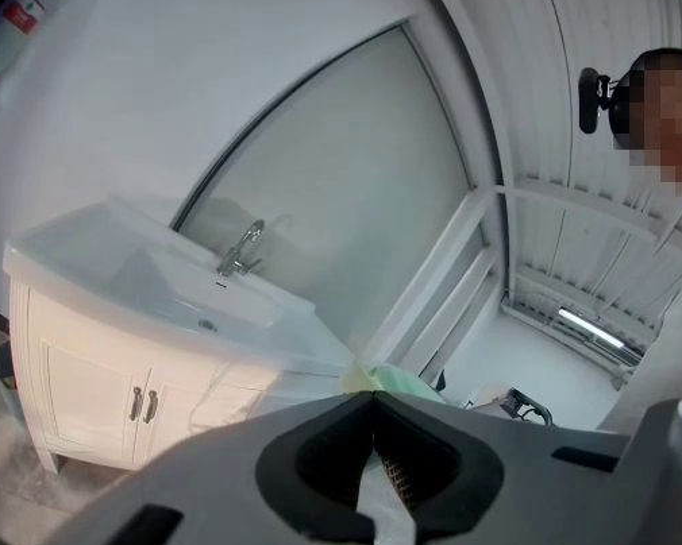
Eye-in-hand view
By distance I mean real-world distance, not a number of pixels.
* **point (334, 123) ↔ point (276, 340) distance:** 1059 mm
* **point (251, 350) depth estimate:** 442 mm
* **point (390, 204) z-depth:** 1303 mm
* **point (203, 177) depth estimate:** 720 mm
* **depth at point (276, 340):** 790 mm
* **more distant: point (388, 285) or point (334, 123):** point (388, 285)
